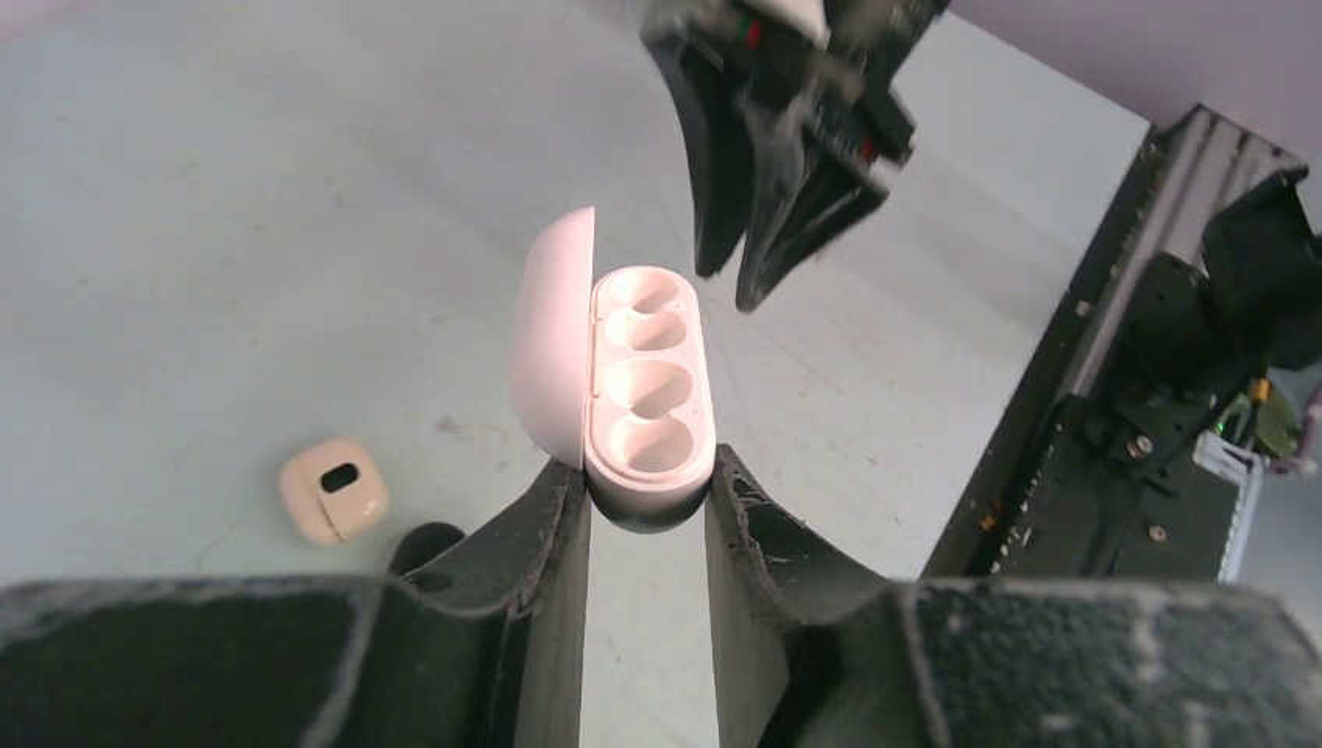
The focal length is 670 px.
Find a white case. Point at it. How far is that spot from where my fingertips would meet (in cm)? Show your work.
Where the fingertips would meet: pixel (654, 455), depth: about 14.9 cm
White case: pixel (608, 377), depth: about 12.4 cm
Forward = object depth - fingertip depth = 12.4 - 14.9 = -2.5 cm
Right of the fingertips: about -0.8 cm
Down from the fingertips: about -1.7 cm
Straight-line distance = sqrt(forward^2 + right^2 + down^2) = sqrt((-2.5)^2 + (-0.8)^2 + (-1.7)^2) = 3.1 cm
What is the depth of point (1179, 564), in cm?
40.2
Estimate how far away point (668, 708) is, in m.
0.333
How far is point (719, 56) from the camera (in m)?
0.233
